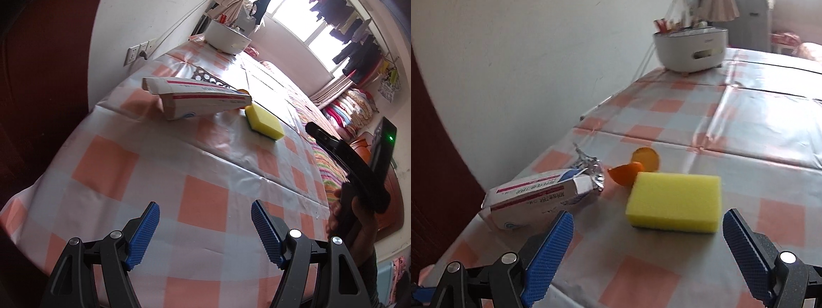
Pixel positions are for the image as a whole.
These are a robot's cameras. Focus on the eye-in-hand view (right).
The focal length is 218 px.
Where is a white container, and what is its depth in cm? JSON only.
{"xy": [691, 46], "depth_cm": 49.1}
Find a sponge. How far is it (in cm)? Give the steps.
Location: (674, 200)
Edge pixels: (627, 199), (722, 205)
Span in pixels = √((722 − 627)² + (205 − 199)²) = 95 px
Actual span ≈ 8.9 cm
Depth = focal length × actual span ÷ span in pixels = 218 × 8.9 ÷ 95 = 20.4 cm
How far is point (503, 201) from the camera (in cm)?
20.0
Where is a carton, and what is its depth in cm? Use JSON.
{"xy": [533, 204], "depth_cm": 19.3}
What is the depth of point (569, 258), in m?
0.20
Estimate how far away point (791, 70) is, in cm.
51.7
